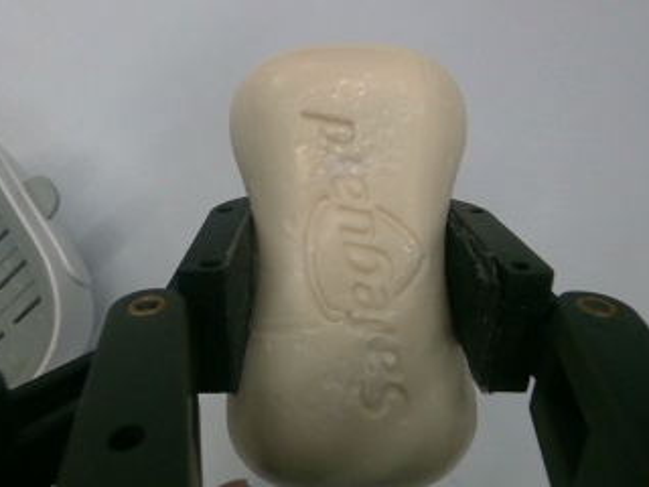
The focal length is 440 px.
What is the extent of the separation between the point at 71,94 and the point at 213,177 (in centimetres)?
9.6

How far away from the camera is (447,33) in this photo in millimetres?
240

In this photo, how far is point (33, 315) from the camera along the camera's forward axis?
172mm

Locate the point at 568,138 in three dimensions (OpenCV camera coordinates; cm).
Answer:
(12.4, -5.3, 22.4)

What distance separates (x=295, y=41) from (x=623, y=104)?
176 mm

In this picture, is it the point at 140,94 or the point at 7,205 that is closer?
the point at 7,205

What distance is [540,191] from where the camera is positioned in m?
0.218

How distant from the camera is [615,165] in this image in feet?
0.725

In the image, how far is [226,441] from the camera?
7.62 inches

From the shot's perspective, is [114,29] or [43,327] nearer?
[43,327]

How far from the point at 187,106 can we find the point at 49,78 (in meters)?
0.082

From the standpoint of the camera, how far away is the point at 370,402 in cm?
7.3

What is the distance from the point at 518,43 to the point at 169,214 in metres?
0.205

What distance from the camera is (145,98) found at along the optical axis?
0.236 m

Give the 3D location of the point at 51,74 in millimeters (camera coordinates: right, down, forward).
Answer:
(-152, -94, 241)

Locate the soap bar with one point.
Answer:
(349, 274)

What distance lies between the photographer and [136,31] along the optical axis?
0.808 feet

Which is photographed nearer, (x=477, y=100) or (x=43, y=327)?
(x=43, y=327)
